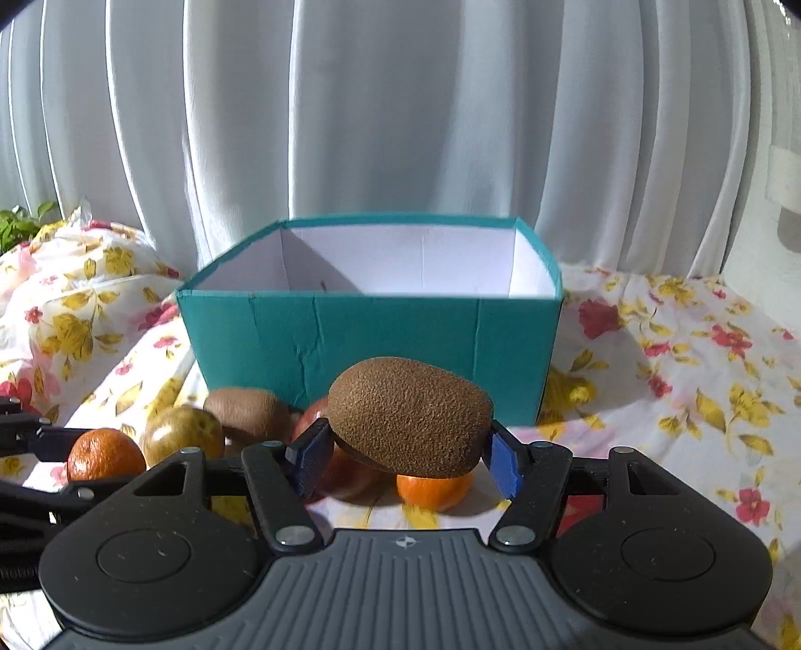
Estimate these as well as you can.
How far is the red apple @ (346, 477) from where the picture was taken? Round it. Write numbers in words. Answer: eight inches
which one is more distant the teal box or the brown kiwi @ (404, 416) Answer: the teal box
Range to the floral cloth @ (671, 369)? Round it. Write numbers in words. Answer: twelve inches
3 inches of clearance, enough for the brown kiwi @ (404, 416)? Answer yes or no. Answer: yes
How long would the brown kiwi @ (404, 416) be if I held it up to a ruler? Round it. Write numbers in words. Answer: two inches
